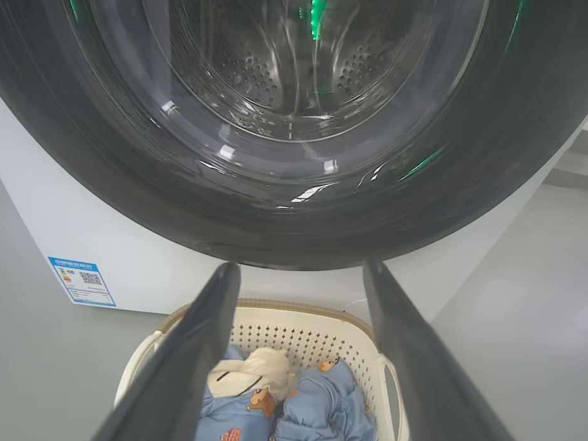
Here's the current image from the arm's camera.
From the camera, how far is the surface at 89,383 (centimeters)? 43.2 cm
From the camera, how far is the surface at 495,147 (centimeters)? 24.6 cm
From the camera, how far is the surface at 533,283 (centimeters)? 68.9 cm
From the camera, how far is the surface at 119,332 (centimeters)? 48.8 cm
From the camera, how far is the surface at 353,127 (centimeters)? 31.0 cm
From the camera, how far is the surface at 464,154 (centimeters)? 25.7 cm
